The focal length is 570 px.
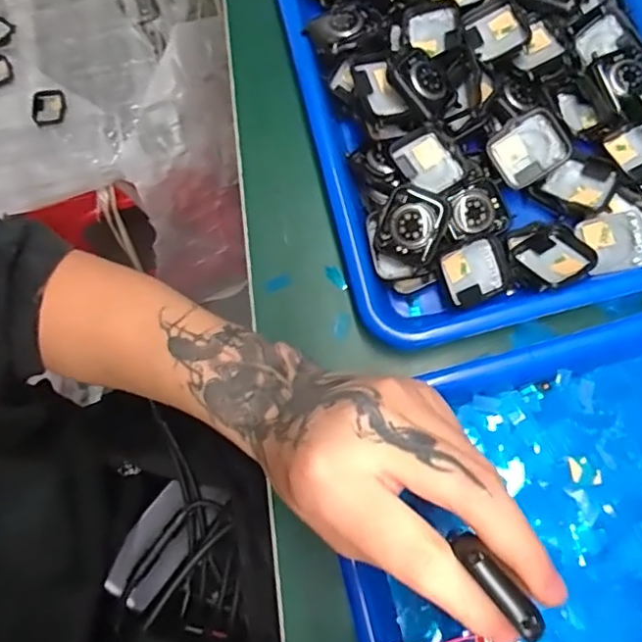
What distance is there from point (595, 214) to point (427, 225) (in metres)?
0.101

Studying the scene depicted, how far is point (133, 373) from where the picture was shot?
0.316m

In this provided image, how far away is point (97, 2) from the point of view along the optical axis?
0.748 metres

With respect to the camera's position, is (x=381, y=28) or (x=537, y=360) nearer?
(x=537, y=360)

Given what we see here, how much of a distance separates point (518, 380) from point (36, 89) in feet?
2.254

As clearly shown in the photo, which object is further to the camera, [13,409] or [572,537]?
[13,409]

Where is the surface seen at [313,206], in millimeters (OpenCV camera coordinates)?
(-4, -73, 358)

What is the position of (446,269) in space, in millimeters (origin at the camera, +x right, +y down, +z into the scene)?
(74, -31, 326)

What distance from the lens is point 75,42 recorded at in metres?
0.740

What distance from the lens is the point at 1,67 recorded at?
28.41 inches

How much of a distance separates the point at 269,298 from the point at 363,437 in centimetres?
16.9

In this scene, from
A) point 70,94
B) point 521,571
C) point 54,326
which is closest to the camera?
point 521,571

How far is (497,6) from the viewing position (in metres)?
0.342

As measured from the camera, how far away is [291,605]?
0.316 meters

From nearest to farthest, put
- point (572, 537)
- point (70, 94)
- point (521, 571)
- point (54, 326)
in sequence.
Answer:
point (521, 571) < point (572, 537) < point (54, 326) < point (70, 94)

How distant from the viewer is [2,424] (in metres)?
0.345

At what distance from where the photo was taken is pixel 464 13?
13.55 inches

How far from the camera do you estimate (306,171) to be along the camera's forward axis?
365 mm

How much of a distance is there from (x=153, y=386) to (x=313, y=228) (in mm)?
132

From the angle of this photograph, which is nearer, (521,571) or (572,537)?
(521,571)

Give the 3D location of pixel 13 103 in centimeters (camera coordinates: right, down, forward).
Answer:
(-37.6, -27.0, 71.4)

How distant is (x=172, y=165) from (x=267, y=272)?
0.397 m

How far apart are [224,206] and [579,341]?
2.235 ft
